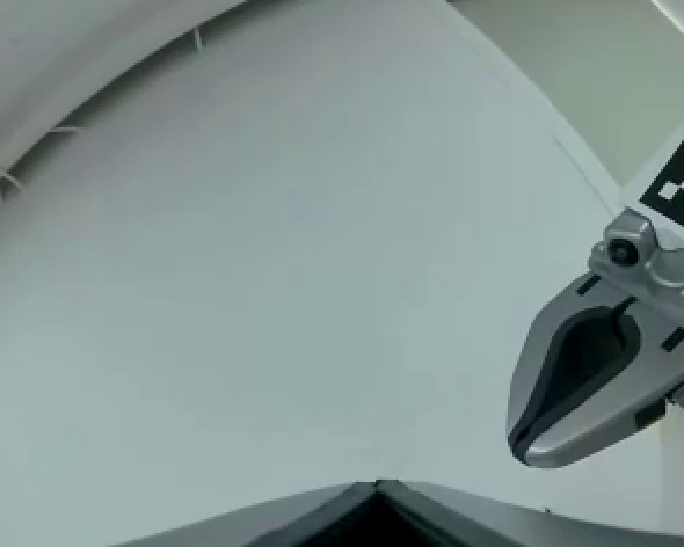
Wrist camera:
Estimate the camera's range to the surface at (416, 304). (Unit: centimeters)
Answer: 91.6 cm
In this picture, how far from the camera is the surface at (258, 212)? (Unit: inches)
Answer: 41.3 in
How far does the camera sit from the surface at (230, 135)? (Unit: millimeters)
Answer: 1140 mm
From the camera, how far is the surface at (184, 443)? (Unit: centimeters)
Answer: 90.6 cm
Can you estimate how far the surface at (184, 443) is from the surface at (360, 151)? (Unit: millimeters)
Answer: 1025 mm
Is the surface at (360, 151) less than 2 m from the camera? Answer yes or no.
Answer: Yes
